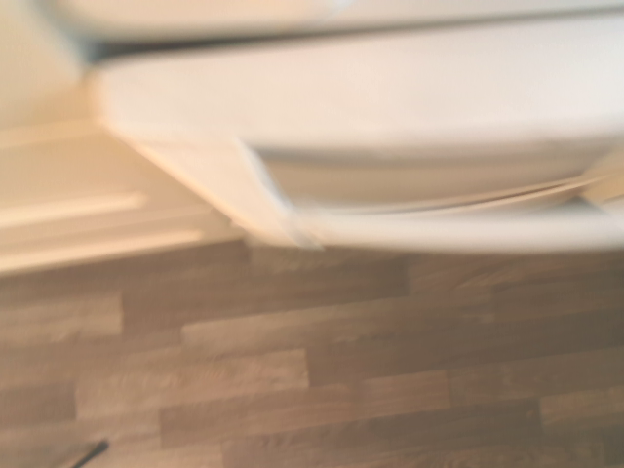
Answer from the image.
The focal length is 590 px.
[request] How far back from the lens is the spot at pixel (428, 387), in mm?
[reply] 1064
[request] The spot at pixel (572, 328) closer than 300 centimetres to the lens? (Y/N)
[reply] Y
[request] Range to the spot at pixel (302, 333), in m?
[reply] 1.066
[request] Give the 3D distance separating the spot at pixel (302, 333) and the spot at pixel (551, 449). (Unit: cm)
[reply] 48.8
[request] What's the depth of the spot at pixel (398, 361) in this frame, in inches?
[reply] 42.0
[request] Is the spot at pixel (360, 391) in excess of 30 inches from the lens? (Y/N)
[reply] Y
